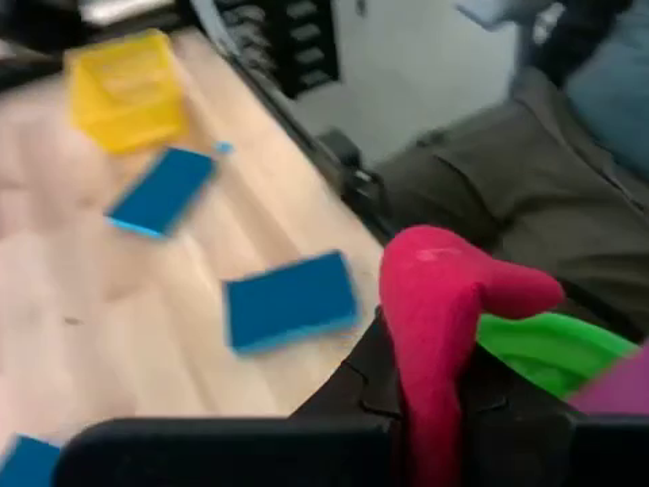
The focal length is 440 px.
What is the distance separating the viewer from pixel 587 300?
532 mm

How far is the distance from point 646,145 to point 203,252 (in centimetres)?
57.9

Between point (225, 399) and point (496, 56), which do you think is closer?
point (225, 399)

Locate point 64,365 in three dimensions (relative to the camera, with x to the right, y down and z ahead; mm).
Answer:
(-207, 98, 368)

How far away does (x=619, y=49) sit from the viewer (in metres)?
0.572

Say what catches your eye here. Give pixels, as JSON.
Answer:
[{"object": "red cloth", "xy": [437, 318]}]

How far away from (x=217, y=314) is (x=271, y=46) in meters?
0.541

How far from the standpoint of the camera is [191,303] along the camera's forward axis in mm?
385

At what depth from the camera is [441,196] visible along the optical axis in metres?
0.660

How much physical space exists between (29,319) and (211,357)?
6.88 inches

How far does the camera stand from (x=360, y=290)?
1.210 feet

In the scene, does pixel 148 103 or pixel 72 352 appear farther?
pixel 148 103

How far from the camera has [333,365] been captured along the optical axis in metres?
0.333

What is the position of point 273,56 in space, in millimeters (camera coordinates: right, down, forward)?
(-85, -320, 761)

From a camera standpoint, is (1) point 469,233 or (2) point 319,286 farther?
(1) point 469,233

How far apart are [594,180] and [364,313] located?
0.428 metres

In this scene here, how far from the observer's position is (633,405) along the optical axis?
165 millimetres

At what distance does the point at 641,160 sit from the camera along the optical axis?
1.837ft
